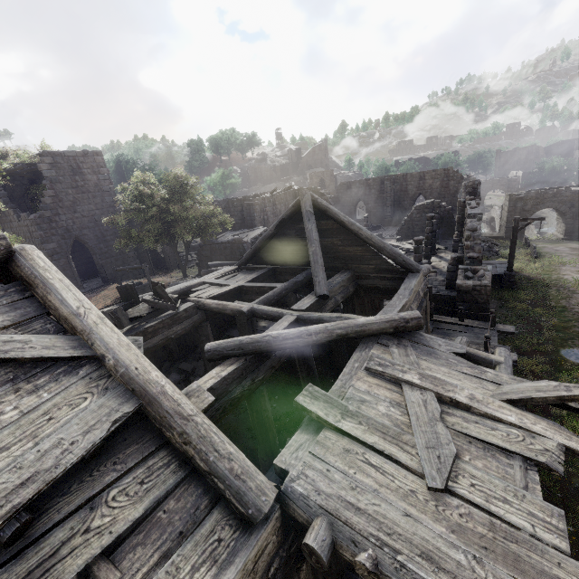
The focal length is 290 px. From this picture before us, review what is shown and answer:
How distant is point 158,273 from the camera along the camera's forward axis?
27.0m

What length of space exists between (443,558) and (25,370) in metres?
4.93

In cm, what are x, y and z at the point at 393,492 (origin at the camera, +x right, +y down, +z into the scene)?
(123, 240, 341)

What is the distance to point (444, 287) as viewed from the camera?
19.7 metres

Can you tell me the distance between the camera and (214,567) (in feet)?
9.10

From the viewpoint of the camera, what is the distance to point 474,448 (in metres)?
4.00

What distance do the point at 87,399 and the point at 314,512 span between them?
2898mm

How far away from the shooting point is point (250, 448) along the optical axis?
9.44 meters

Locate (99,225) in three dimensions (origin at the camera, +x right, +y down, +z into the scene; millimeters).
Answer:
(-14760, -4943, 22438)

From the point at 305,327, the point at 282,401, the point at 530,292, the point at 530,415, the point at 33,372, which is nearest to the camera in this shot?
the point at 33,372

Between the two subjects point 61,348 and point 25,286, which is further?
point 25,286

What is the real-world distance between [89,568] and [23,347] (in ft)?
7.93

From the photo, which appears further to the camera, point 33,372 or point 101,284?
point 101,284

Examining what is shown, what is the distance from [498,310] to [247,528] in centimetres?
1895

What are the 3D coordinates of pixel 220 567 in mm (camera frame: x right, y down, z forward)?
(-666, 2676, 2785)

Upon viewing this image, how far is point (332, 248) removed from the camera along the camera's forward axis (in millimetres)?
11852

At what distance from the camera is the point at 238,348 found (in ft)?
20.9

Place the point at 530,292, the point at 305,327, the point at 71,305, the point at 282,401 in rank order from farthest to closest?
1. the point at 530,292
2. the point at 282,401
3. the point at 305,327
4. the point at 71,305

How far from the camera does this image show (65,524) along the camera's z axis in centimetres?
263

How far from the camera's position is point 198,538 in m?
2.89

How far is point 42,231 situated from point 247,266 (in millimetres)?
15480

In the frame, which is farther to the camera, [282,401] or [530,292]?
[530,292]

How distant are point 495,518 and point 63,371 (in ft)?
17.2
